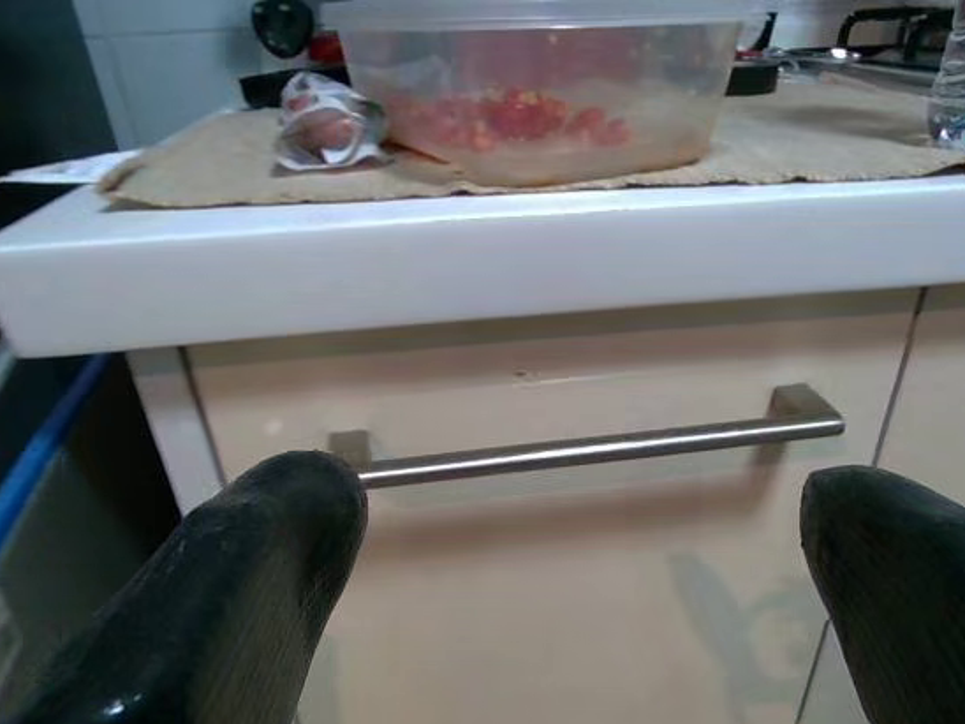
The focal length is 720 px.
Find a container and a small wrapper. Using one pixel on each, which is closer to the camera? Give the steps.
Container: at (525, 92), depth ≈ 22.6 cm
Small wrapper: at (333, 127), depth ≈ 27.0 cm
Depths: 22.6 < 27.0
Closer to the camera: container
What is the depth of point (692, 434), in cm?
26.4
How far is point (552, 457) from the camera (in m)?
0.259
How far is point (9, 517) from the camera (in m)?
0.229
